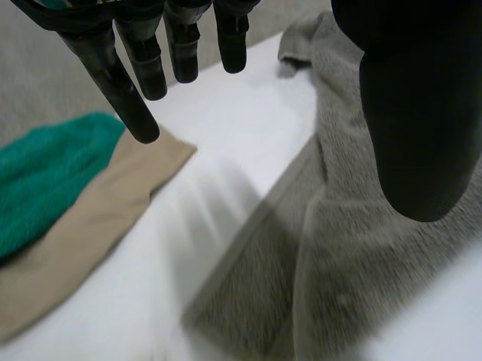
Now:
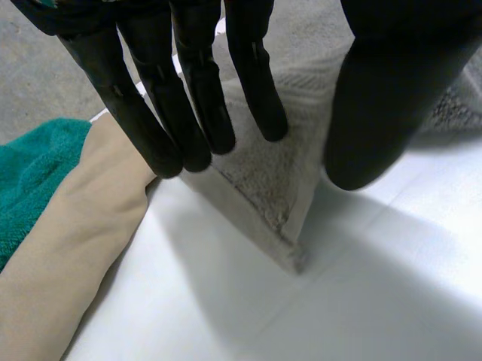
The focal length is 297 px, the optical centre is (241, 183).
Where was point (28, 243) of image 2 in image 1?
[70, 214]
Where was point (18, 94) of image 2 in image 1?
[74, 77]
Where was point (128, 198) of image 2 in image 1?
[137, 198]
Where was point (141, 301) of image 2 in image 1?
[129, 267]
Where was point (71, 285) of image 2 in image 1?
[90, 247]
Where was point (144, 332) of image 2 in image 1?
[127, 285]
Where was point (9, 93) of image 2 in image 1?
[68, 75]
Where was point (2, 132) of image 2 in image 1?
[55, 105]
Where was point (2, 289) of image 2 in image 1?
[51, 239]
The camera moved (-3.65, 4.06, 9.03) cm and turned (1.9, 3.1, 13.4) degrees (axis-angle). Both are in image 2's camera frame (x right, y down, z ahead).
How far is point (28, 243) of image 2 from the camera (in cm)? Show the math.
Match in image 1: (70, 214)
Lens distortion: small
With the camera's turn undone = (70, 214) rotated by (-1.9, -3.1, -13.4) degrees = (61, 267)
Shift in x = 61 - 28 = 33 px
Pixels from centre = 61 - 241 = -180 px
Depth = (focal length * move right - pixels from centre * move ahead) / shift = (297 * (-3.65) - (-180) * 9.03) / 33 = (-1084.05 - (-1625.4)) / 33 = 541.35 / 33 = 16.4 cm
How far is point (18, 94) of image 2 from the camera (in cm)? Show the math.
Match in image 1: (74, 77)
Lens distortion: small
With the camera's turn undone = (74, 77) rotated by (-1.9, -3.1, -13.4) degrees = (34, 129)
Shift in y = 129 - 94 = 35 px
Pixels from centre = 129 - 183 = -54 px
Depth = (focal length * move down - pixels from centre * move ahead) / shift = (297 * 4.06 - (-54) * 9.03) / 35 = (1205.82 - (-487.62)) / 35 = 1693.44 / 35 = 48.4 cm
